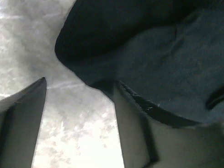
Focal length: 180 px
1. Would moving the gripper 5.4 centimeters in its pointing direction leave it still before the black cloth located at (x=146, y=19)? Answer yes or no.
no
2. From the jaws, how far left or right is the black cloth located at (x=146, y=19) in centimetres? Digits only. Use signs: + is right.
+5.1
